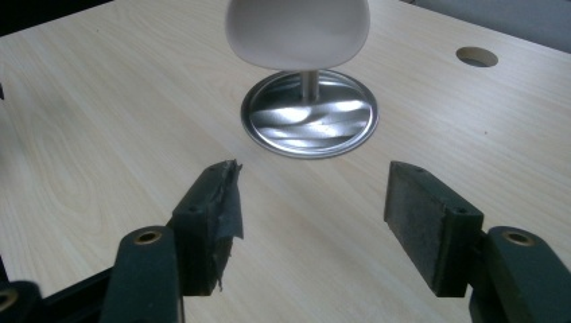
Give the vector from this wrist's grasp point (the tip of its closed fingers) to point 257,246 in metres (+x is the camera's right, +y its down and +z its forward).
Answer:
(-0.030, 0.059, 0.112)

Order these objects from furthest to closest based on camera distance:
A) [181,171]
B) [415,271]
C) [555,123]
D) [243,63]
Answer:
[243,63] > [555,123] > [181,171] > [415,271]

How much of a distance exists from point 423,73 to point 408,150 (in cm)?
13.4

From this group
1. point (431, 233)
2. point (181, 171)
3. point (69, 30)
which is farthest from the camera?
point (69, 30)

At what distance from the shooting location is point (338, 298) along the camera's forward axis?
7.81 inches

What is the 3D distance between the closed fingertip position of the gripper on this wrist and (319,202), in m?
0.14

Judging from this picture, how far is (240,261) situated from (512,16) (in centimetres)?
245.3

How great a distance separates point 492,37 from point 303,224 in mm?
393

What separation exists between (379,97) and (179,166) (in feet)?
0.74

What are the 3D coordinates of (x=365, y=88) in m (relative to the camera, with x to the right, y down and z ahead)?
(0.092, -0.084, 0.335)

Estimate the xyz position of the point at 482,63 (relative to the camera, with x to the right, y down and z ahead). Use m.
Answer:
(0.251, -0.124, 0.369)

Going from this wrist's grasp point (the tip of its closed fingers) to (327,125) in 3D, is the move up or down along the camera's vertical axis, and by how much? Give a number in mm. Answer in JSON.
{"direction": "up", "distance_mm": 42}

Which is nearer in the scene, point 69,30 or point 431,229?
point 431,229

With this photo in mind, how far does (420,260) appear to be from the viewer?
0.259 feet

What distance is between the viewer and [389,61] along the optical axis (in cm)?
37.5

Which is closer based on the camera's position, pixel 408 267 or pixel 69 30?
pixel 408 267

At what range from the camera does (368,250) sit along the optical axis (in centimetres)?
21.8

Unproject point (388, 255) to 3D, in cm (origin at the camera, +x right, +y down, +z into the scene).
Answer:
(7.7, 6.9, 21.6)

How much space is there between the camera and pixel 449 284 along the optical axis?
72 mm

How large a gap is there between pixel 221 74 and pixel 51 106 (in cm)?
20.2

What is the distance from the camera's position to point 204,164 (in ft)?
0.91

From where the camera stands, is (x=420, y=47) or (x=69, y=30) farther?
(x=69, y=30)

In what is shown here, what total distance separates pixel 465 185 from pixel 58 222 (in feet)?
1.14

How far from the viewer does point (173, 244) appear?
0.207 feet

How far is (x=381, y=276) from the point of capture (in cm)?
20.6

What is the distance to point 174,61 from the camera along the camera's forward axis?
1.297ft

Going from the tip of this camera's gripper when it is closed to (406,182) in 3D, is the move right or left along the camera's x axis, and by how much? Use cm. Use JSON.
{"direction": "right", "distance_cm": 2.7}
